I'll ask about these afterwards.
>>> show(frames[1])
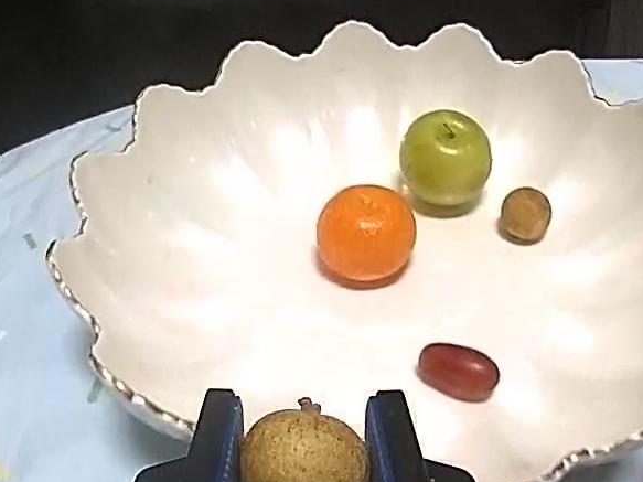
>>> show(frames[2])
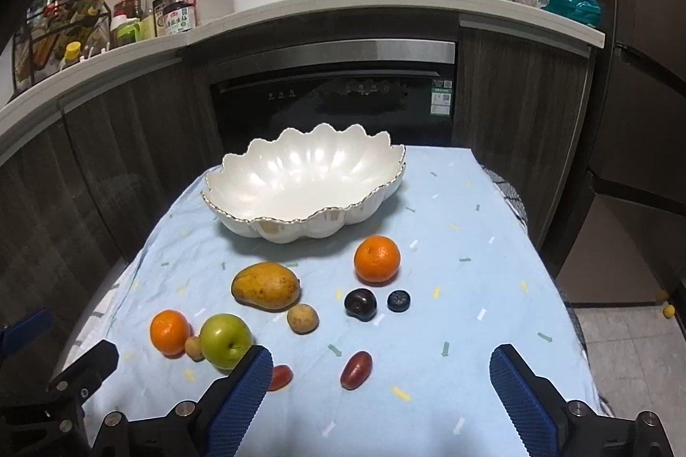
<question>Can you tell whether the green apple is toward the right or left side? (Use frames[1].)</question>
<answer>Right</answer>
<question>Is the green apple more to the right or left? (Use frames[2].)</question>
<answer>Left</answer>
